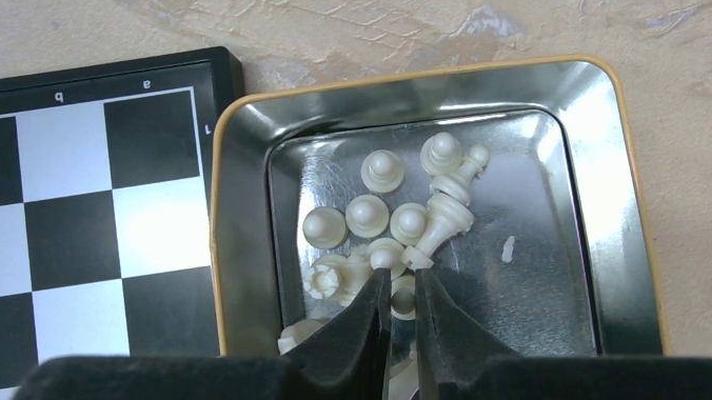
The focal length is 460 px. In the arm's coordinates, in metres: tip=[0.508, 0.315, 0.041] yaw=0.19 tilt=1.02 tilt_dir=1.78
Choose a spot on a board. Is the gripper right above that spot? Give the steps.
Board: pixel (84, 141)
Going straight down, the gripper lands at: (404, 277)
Gap right in the picture ≈ -0.112 m
Gap up in the picture ≈ 0.048 m
Picture right, in the arm's axes = (cos(yaw), sin(yaw)) = (cos(0.19), sin(0.19)) = (0.982, 0.189)
Picture up, in the arm's axes = (-sin(yaw), cos(yaw)) = (-0.189, 0.982)
Move = gap right * picture right + gap up * picture up = -0.112 * (0.982, 0.189) + 0.048 * (-0.189, 0.982) = (-0.119, 0.026) m
Goal = tip + move = (0.508, 0.315) + (-0.119, 0.026) = (0.389, 0.341) m
Distance to move = sqrt((-0.119)^2 + 0.026^2) = 0.122 m
Lined up (within 0.02 m)? 0.122 >= 0.02, so no
